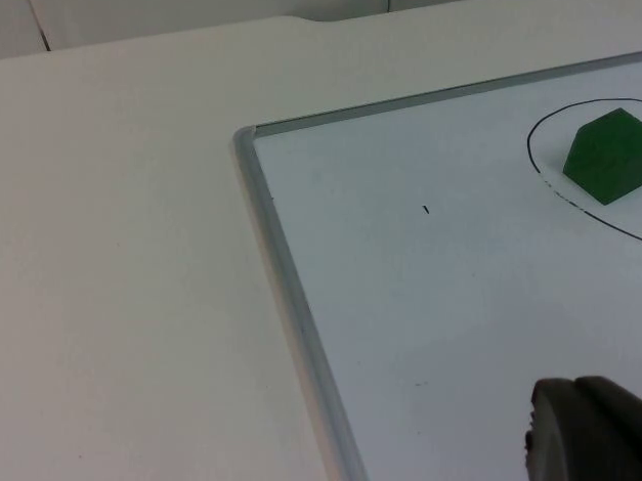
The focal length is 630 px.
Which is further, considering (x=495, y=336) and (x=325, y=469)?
(x=495, y=336)

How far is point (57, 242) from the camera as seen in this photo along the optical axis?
50.9 cm

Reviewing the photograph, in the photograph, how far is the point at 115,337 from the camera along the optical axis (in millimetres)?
449

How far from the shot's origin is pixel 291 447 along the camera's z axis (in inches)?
15.48

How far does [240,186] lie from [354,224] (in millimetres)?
110

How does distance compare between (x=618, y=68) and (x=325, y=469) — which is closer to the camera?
(x=325, y=469)

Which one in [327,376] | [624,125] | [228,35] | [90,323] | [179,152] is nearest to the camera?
[327,376]

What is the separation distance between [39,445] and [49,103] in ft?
1.201

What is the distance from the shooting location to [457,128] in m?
0.601

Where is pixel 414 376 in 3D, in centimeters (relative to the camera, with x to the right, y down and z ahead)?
(6.3, 9.2, 42.5)

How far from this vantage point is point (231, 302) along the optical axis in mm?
469

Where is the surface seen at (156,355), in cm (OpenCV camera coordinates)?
(-11.4, 8.0, 43.8)

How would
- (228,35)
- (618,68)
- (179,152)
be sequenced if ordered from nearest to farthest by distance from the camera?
(179,152) → (618,68) → (228,35)

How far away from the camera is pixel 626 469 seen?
0.084 m

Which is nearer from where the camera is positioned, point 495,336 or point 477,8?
point 495,336

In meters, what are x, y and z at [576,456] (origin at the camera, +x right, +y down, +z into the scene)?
(0.036, 0.031, 0.089)

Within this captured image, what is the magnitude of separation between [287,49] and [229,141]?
0.545 feet

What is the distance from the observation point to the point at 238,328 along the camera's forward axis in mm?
454

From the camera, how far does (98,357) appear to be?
0.438 m

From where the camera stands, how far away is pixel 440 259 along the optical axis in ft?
1.618

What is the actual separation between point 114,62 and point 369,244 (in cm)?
36.8

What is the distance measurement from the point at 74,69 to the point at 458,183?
1.379 feet
